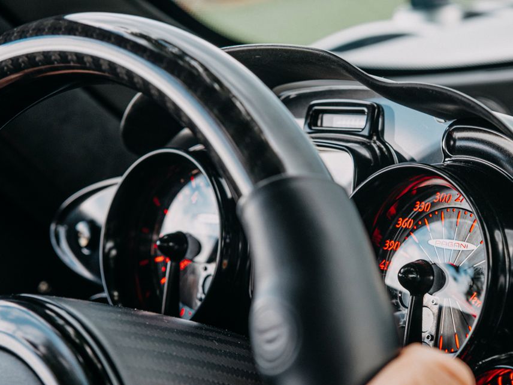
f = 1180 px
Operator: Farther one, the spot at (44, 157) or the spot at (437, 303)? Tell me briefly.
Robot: I think the spot at (44, 157).
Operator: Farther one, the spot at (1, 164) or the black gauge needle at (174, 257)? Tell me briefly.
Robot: I think the spot at (1, 164).
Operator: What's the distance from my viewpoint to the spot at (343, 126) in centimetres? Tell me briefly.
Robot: Looks like 74.8 centimetres.
